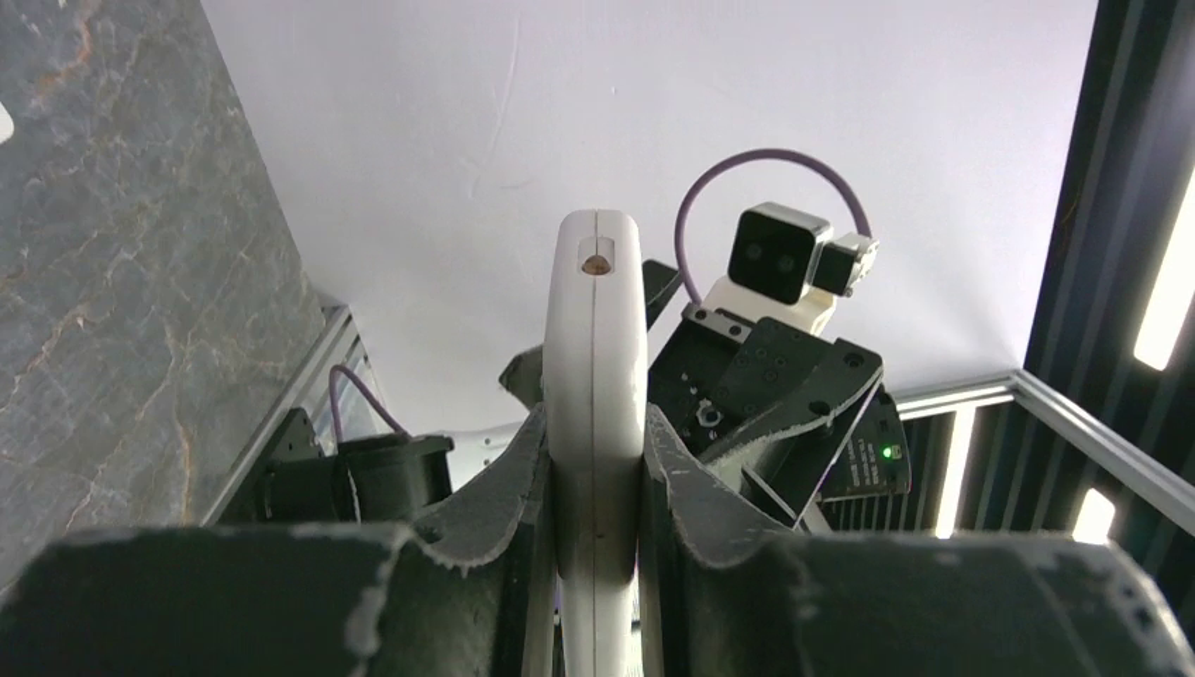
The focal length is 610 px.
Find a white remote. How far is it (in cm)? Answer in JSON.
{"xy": [595, 342], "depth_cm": 9.4}
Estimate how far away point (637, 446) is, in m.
0.102
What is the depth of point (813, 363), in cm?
27.3
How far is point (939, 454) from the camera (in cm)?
323.1
